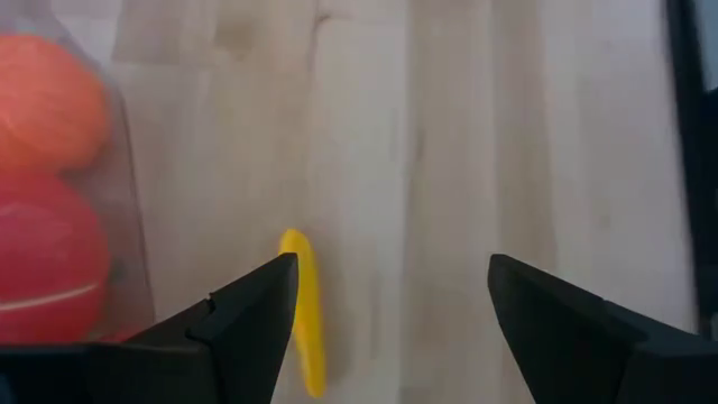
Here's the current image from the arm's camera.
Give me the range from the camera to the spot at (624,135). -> 18.2 cm
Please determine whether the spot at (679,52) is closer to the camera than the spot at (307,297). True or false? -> false
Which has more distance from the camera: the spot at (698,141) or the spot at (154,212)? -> the spot at (698,141)
